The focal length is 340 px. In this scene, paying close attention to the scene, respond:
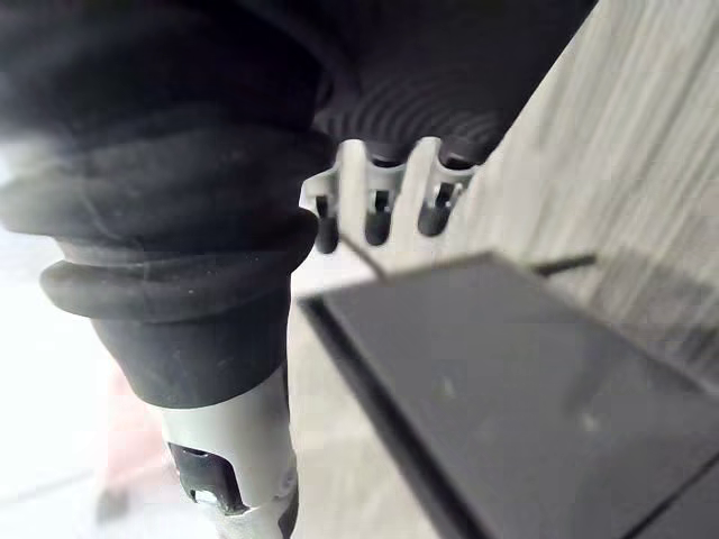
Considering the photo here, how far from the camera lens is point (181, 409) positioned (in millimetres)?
67

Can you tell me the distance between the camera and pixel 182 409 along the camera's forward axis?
67 mm

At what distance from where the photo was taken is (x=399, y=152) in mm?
118

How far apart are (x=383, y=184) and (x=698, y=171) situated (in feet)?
2.24

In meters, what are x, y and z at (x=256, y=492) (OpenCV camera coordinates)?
(-0.023, 0.052, 0.084)

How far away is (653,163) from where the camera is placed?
0.58 meters

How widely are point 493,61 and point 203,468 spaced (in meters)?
0.10

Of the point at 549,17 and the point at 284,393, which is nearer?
the point at 549,17

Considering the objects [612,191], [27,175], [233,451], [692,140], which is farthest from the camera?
[612,191]

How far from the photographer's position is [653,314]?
0.64m

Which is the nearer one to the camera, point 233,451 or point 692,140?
point 233,451

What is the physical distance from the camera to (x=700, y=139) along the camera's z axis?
51.4 cm

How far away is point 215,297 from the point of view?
2.16 inches

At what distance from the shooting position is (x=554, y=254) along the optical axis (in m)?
0.80

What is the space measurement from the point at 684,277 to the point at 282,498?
78.1 cm

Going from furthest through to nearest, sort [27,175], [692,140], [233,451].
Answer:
[692,140] > [233,451] > [27,175]

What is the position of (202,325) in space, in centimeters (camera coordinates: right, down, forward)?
(-2.5, 0.7, 5.8)

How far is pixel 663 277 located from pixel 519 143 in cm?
41.2

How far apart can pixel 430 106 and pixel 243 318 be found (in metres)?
0.06

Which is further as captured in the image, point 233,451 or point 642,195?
point 642,195

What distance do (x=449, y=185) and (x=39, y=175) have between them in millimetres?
133

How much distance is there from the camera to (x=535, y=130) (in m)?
0.76

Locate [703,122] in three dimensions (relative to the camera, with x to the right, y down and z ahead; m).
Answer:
(0.551, -0.248, 0.504)
